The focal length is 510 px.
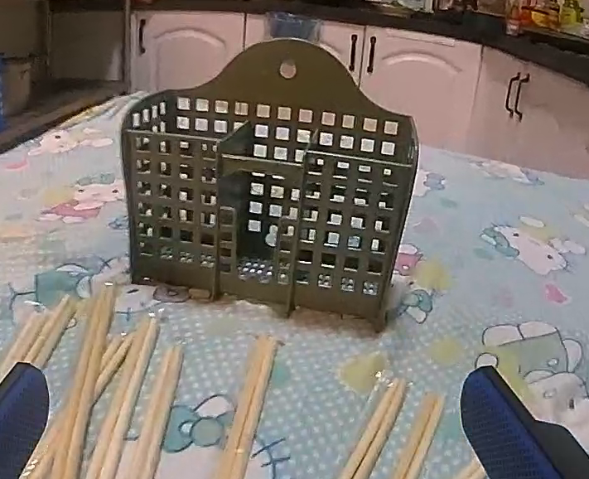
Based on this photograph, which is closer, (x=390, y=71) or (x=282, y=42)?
(x=282, y=42)

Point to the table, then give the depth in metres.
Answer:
[550,266], 0.415 metres

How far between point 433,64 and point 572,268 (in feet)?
4.45

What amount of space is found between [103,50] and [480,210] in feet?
5.33

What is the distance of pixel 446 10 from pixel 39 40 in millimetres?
1591

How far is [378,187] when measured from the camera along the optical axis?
0.28 metres

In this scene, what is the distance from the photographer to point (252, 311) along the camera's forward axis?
1.043 feet

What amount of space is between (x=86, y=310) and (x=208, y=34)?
1.56 meters

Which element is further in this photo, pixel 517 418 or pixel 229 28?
pixel 229 28

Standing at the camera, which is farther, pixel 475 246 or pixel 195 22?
pixel 195 22

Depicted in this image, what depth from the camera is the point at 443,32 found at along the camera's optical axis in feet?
5.11

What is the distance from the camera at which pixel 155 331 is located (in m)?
0.28

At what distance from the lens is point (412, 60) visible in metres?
1.61

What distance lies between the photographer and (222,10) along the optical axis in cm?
161.1

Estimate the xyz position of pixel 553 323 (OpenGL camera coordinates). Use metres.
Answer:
(0.187, -0.060, -0.329)

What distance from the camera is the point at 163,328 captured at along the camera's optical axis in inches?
11.52

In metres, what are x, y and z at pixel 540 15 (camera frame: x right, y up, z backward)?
(0.943, 0.833, -1.626)

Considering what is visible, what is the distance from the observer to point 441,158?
668mm
